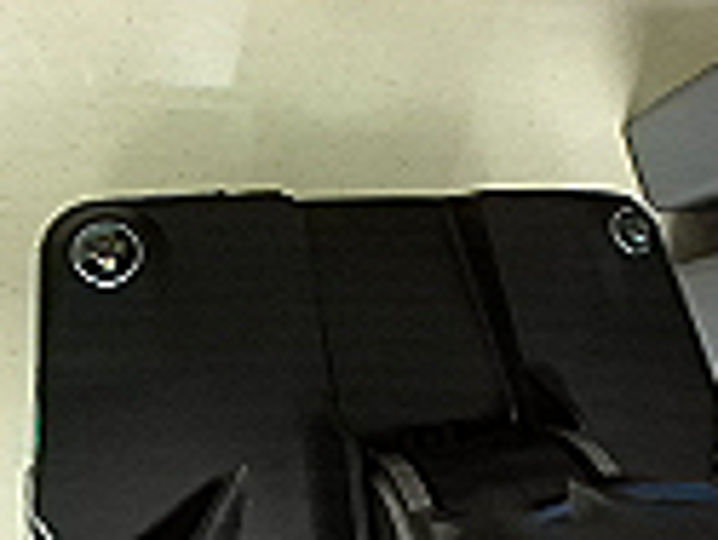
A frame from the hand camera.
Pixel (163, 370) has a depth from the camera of 40.8 cm.
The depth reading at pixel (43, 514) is 36.0 cm.
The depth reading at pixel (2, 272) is 64.3 cm.
